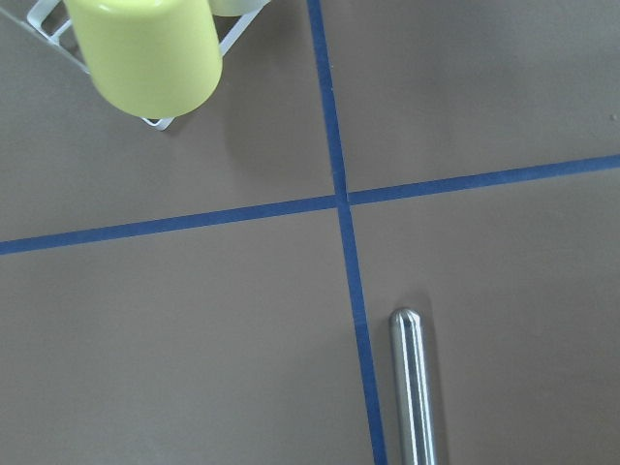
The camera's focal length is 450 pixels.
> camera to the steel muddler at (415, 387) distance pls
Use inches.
13.5
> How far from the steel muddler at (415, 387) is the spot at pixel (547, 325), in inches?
4.4
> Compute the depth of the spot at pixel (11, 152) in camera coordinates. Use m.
0.343
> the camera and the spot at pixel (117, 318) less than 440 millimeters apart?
Yes
